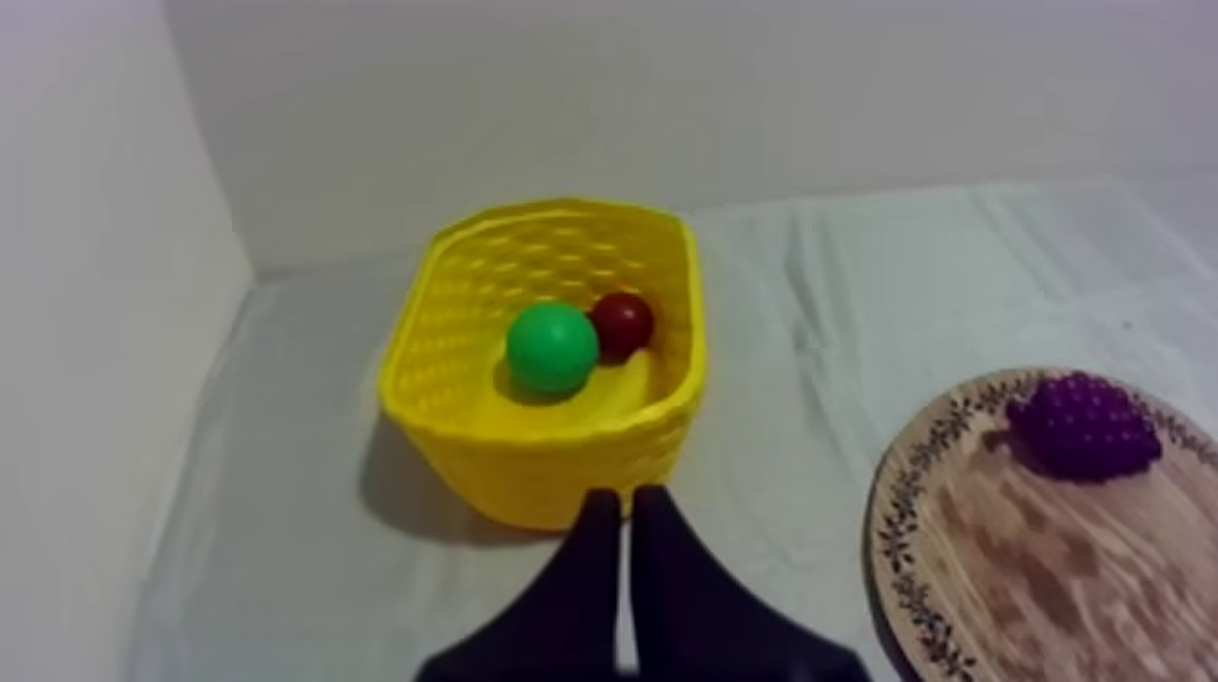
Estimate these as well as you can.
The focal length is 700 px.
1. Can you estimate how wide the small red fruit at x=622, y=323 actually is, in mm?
Approximately 47 mm.
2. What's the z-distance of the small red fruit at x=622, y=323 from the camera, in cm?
About 52.2 cm from the camera.
